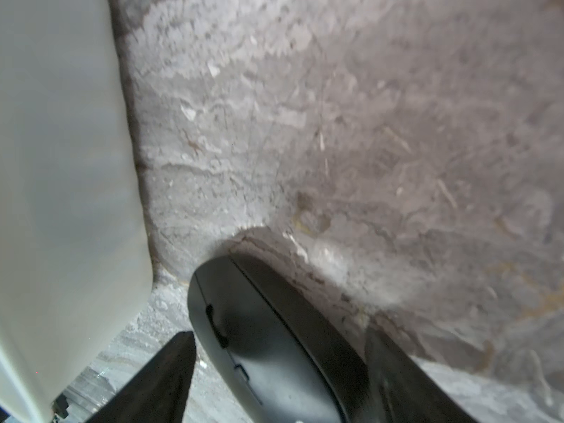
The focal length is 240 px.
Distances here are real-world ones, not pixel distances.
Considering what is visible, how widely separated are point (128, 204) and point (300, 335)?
95 mm

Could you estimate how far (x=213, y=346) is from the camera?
10.8 cm

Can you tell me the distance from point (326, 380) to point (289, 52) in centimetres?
10.2

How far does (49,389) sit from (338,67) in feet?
0.48

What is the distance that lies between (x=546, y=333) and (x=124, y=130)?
6.68 inches

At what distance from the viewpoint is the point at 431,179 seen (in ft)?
0.23

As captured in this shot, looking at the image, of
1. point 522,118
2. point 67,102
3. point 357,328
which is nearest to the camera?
point 522,118

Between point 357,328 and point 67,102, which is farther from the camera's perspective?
point 357,328

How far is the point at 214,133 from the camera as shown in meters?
0.09

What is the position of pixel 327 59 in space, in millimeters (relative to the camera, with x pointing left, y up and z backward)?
(-14, 43, -71)

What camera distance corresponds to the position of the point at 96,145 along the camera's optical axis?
9.2 centimetres

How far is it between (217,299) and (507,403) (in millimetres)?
116

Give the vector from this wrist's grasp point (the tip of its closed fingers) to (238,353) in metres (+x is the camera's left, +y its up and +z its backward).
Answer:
(0.019, -0.006, -0.003)

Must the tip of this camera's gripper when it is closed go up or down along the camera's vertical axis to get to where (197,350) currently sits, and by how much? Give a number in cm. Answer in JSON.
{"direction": "down", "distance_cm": 3.5}

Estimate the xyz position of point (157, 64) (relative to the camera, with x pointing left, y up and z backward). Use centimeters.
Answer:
(4.9, 5.4, -9.3)

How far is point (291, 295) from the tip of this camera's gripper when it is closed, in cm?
1.8

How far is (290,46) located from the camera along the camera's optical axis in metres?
0.07

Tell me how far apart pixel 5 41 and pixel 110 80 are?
0.100 feet

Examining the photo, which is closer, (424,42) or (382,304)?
(424,42)

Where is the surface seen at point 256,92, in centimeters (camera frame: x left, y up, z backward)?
(0.9, 3.9, -8.2)

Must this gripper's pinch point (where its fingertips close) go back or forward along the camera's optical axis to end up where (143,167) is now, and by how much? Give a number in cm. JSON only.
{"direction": "forward", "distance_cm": 1.9}

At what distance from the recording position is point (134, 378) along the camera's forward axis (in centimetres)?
6.9

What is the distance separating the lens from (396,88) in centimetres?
6.7

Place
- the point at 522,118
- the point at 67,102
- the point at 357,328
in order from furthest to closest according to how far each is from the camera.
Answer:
the point at 357,328 → the point at 67,102 → the point at 522,118

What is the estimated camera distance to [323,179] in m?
0.08

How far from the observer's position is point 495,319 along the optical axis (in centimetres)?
7.9

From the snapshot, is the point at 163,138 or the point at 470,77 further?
the point at 163,138
